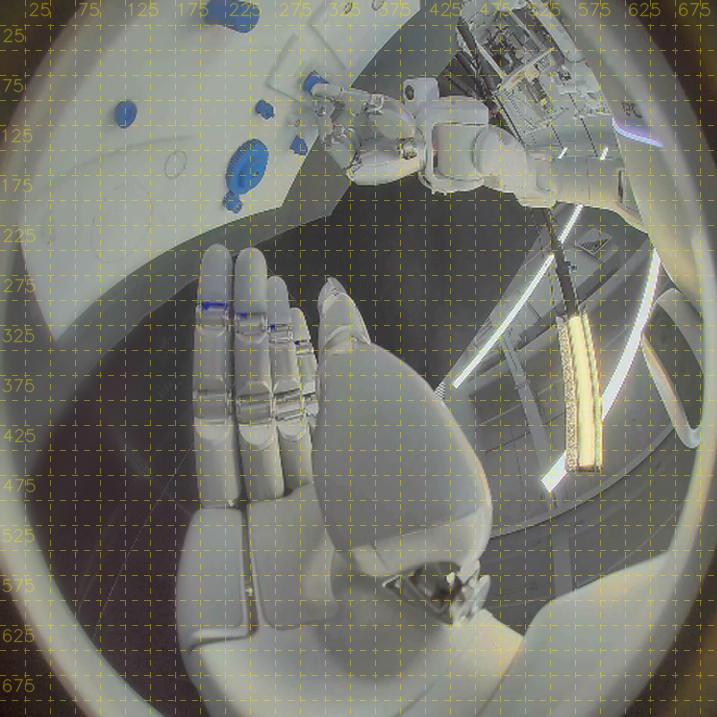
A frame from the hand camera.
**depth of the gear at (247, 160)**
17.2 centimetres

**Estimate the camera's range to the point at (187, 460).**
52.0 centimetres

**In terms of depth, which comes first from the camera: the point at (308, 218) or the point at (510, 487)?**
the point at (308, 218)

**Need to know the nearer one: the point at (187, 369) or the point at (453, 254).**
the point at (187, 369)

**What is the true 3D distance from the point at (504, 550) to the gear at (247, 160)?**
208.1 centimetres

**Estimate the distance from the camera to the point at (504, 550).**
101.9 centimetres

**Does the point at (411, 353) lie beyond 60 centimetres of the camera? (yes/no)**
yes

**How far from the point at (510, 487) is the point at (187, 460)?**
339.8 centimetres

